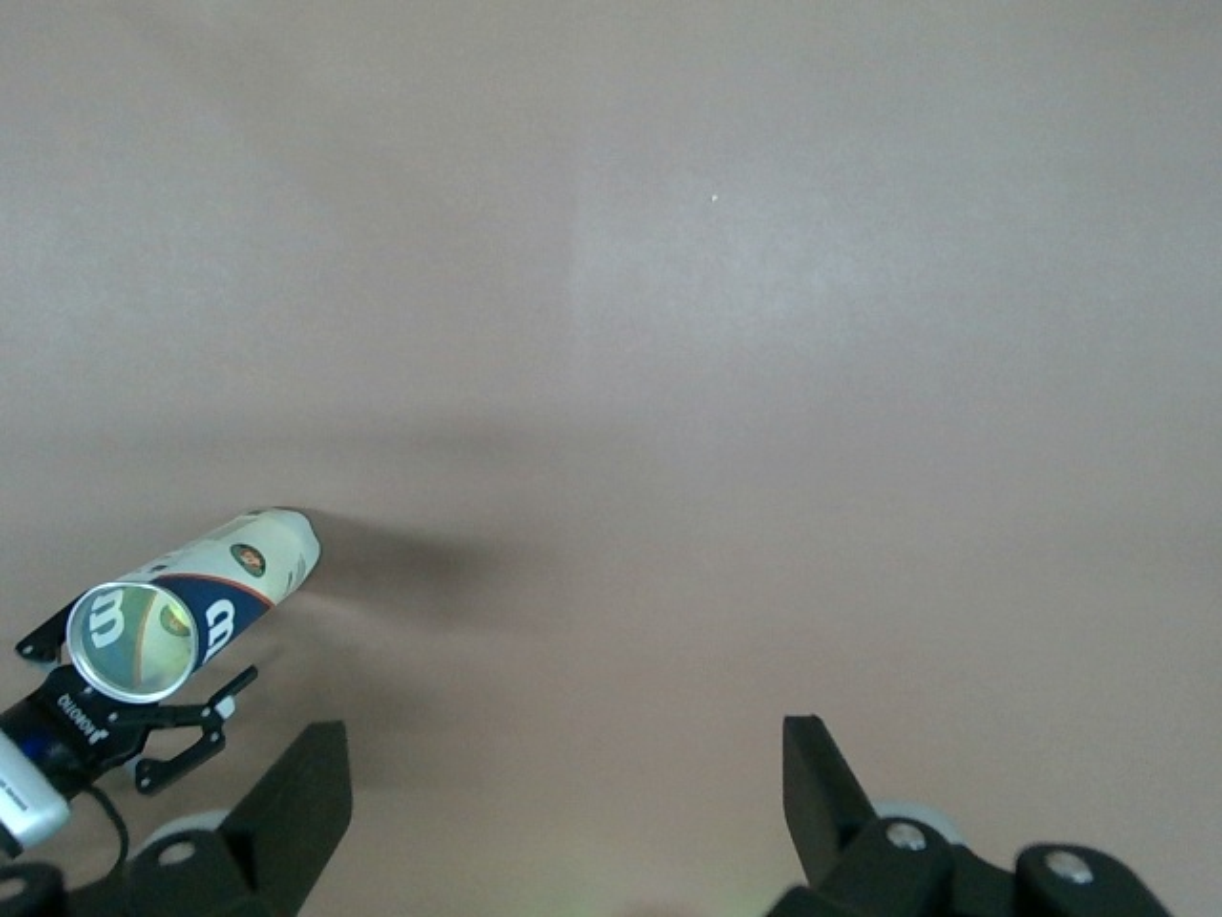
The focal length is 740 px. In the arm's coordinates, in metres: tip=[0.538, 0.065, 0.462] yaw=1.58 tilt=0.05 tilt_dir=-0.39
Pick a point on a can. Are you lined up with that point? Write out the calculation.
Can: pixel (146, 629)
Where the gripper would land: (607, 444)
Gap right in the image ≈ -0.301 m
Gap up in the image ≈ -0.097 m
Image right, in the arm's axes = (cos(yaw), sin(yaw)) = (cos(1.58), sin(1.58)) = (-0.009, 1.000)
Image up, in the arm's axes = (-sin(yaw), cos(yaw)) = (-1.000, -0.009)
Move = gap right · image right + gap up · image up = -0.301 · (-0.009, 1.000) + (-0.097) · (-1.000, -0.009) = (0.100, -0.300) m
New position = tip + move = (0.538, 0.065) + (0.100, -0.300) = (0.638, -0.235) m
Distance to move = √(0.100² + (-0.300)²) = 0.316 m
Lined up (within 0.02 m)? 0.316 ≥ 0.02, so no
